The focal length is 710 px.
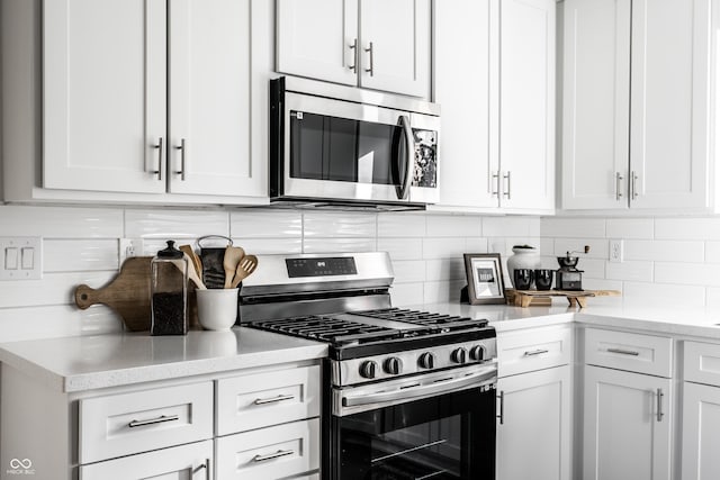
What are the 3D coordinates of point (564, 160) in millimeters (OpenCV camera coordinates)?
(973, -381, 3400)

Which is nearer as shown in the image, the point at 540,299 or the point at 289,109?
the point at 289,109

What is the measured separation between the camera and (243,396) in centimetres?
196

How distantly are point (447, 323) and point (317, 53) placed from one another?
105cm

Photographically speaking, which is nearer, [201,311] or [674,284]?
[201,311]

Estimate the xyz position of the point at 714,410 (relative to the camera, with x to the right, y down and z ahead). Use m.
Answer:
(1.29, 0.62, 2.59)

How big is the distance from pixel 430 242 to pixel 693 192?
1.13 m

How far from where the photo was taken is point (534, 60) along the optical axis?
3.29m

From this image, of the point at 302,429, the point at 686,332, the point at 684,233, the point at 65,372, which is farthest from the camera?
the point at 684,233

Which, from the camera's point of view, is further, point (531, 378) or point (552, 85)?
point (552, 85)

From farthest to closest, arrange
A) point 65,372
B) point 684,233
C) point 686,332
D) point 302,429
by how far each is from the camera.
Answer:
point 684,233 > point 686,332 > point 302,429 > point 65,372

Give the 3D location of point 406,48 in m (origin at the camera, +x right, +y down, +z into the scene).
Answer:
(0.18, -0.74, 2.77)

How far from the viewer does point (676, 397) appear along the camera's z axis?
8.89 feet

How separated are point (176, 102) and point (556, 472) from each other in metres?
2.13

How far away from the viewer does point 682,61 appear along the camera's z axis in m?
2.96

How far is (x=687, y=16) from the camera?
2.93 m

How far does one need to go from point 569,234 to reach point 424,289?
0.92 meters

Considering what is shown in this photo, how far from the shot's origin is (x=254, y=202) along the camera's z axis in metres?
2.36

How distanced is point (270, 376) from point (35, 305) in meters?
0.81

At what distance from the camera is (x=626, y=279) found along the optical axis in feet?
11.3

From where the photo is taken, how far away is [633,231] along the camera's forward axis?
11.2 feet

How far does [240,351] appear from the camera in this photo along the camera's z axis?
199 cm

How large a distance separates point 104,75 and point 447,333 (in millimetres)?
1337
